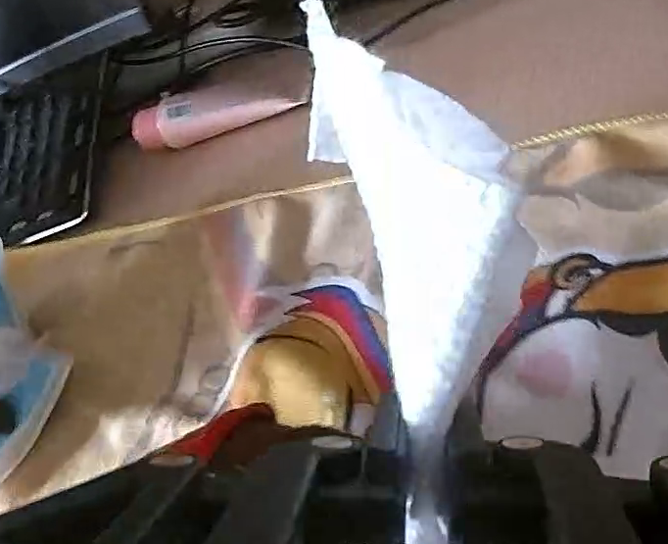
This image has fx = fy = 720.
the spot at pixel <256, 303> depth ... 319 millimetres
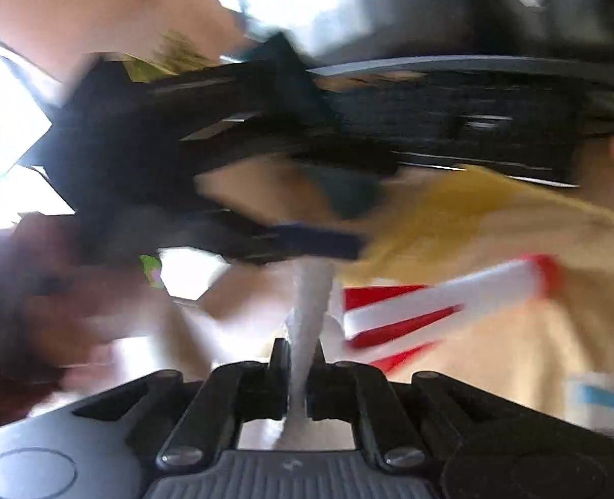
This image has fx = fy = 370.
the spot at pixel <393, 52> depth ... 407 millimetres
